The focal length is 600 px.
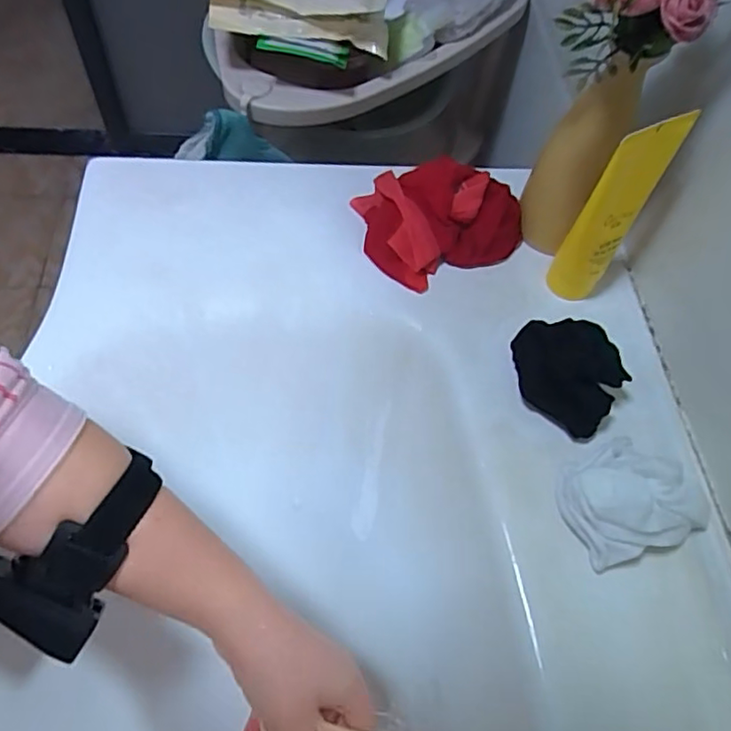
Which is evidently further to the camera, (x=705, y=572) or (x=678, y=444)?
(x=678, y=444)

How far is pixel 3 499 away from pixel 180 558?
0.087m

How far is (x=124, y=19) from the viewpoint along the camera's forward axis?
1398mm

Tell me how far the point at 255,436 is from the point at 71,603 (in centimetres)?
17.3

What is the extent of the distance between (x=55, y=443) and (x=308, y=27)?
0.448 m

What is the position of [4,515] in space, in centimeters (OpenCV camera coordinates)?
(-16.7, 7.0, 28.0)

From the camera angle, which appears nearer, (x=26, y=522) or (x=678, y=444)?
(x=26, y=522)

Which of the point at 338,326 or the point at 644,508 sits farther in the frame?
the point at 338,326

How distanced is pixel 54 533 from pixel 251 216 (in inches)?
11.75

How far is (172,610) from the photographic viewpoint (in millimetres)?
318

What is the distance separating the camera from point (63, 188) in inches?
65.05

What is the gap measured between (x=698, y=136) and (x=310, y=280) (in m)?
0.294

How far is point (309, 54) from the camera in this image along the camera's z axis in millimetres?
544

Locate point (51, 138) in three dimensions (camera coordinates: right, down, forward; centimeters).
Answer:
(-90.5, -65.4, 174.1)

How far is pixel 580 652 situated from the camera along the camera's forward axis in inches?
15.01

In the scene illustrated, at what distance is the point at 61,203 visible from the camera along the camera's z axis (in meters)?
1.618

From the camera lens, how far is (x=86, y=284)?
1.481ft

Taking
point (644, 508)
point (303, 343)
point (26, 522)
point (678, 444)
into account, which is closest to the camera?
point (26, 522)

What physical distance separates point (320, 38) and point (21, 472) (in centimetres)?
45.7

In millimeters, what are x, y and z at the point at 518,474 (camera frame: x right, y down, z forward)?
(106, 75, 418)

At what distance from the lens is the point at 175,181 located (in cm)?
50.7

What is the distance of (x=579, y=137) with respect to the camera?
0.425 m

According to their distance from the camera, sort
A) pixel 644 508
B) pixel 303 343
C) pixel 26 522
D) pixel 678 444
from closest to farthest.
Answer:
pixel 26 522
pixel 644 508
pixel 678 444
pixel 303 343
